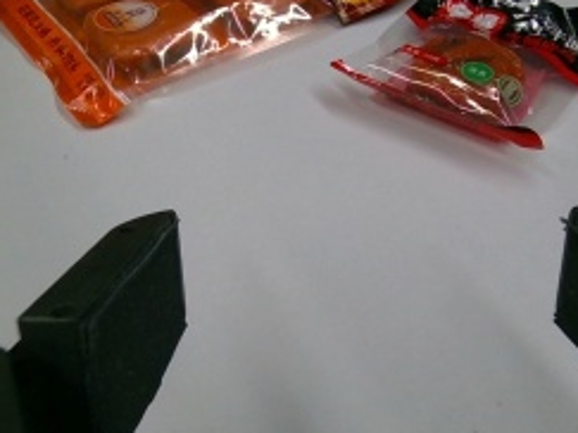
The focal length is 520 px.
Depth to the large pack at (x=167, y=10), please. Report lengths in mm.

311 millimetres.

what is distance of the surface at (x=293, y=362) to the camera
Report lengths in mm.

182 millimetres.

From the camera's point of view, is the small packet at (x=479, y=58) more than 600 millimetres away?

No.

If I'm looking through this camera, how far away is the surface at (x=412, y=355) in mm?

181 millimetres.

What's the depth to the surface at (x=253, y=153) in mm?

256 millimetres.

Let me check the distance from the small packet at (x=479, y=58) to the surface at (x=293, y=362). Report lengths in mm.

188 millimetres.

